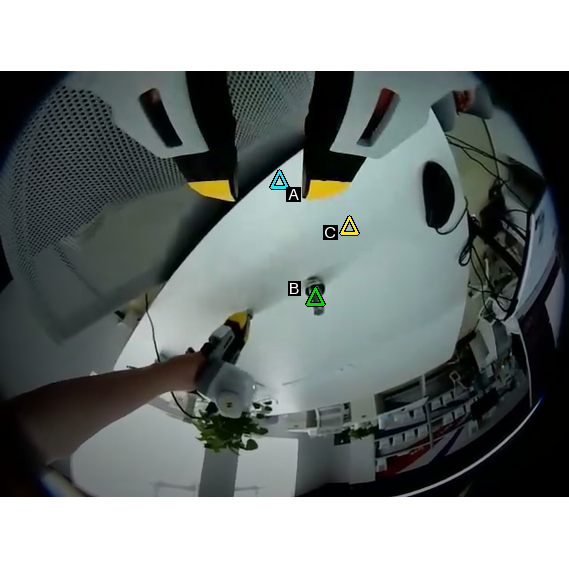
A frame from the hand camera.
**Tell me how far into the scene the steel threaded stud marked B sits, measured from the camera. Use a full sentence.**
The picture puts the steel threaded stud marked B at a depth of 30 cm.

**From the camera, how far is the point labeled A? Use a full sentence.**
In this image, the depth of the point labeled A is roughly 22 cm.

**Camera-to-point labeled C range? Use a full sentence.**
In camera coordinates, the point labeled C has a depth of 26 cm.

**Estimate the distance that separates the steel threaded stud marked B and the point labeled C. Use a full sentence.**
Measured in 3D, the distance from the steel threaded stud marked B to the point labeled C is 13 cm.

